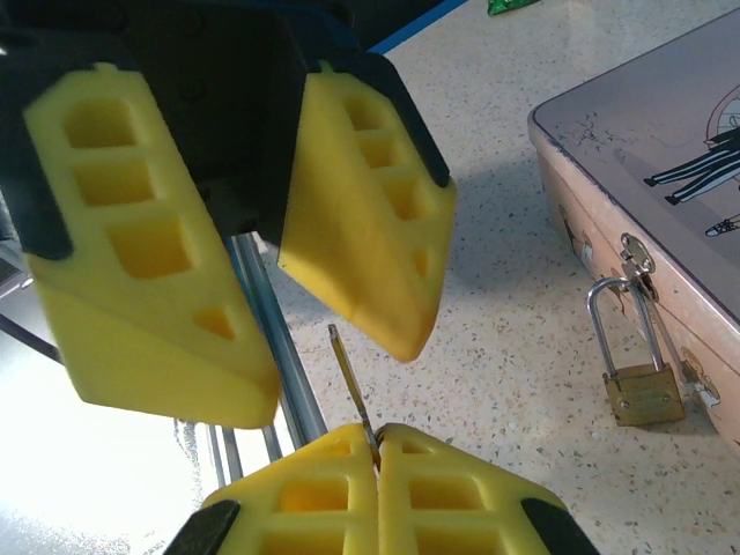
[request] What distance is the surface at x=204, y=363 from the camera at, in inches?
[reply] 2.5 inches.
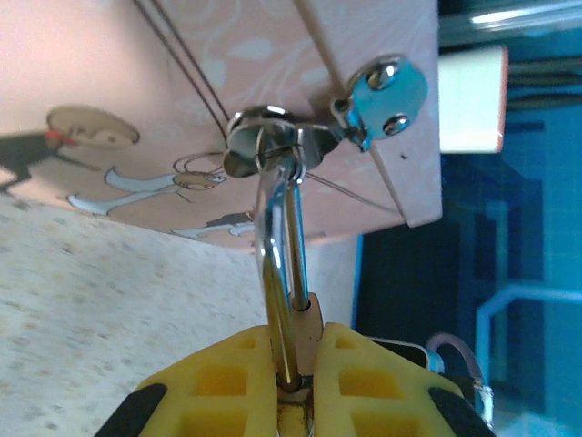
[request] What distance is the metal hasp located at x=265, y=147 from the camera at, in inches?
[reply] 2.1 inches.
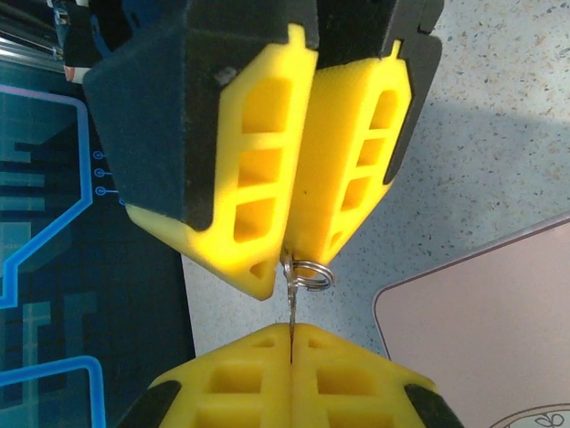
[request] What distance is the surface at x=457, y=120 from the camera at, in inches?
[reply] 10.1 inches.
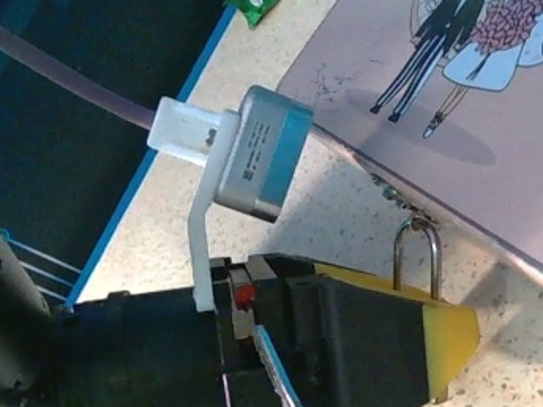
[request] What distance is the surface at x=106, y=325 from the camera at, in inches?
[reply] 8.3 inches.
